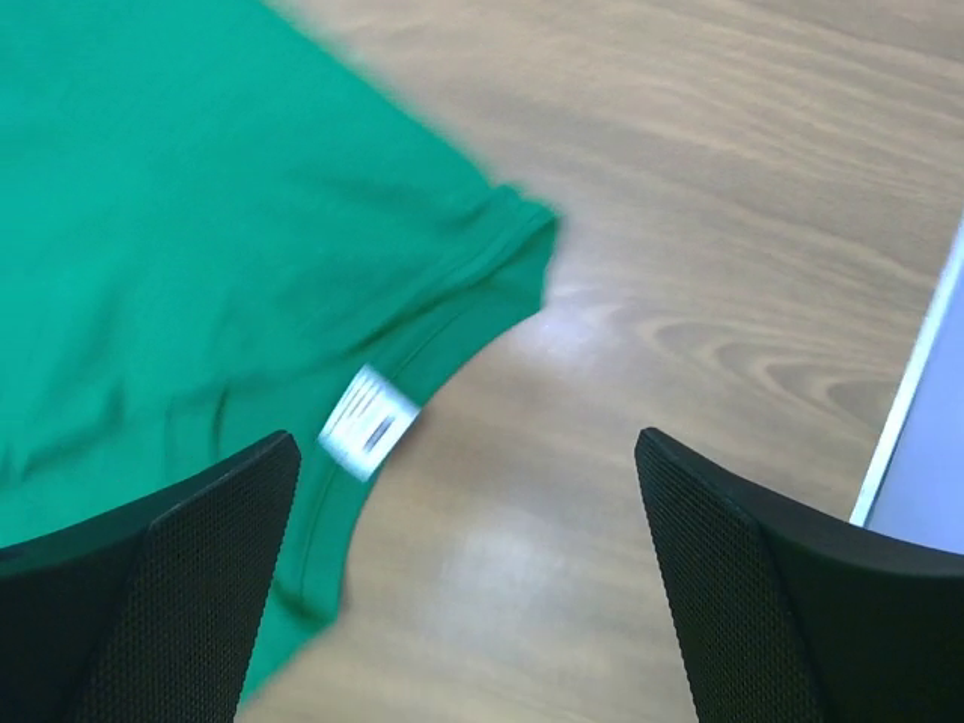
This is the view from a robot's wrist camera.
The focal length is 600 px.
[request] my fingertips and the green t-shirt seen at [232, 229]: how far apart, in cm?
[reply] Estimated at 15.0 centimeters.
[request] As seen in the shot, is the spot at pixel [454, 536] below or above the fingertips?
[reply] The spot at pixel [454, 536] appears below the fingertips in the shot.
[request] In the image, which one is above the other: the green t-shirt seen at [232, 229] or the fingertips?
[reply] The green t-shirt seen at [232, 229] appears above the fingertips in the image.
